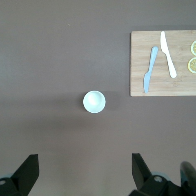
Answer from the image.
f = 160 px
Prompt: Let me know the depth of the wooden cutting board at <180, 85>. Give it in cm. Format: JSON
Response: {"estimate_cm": 60.9}

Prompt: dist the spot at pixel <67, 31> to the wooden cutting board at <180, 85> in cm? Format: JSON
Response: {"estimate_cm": 47.6}

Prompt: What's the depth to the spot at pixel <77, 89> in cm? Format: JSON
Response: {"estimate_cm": 61.7}

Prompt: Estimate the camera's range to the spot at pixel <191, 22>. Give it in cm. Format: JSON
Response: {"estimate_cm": 58.8}

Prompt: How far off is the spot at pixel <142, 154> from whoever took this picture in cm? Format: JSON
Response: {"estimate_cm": 65.6}

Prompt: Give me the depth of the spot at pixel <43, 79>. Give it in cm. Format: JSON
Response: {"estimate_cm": 60.9}

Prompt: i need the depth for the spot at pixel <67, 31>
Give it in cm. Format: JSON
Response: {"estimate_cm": 58.7}

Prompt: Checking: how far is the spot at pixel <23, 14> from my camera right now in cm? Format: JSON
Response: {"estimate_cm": 57.6}

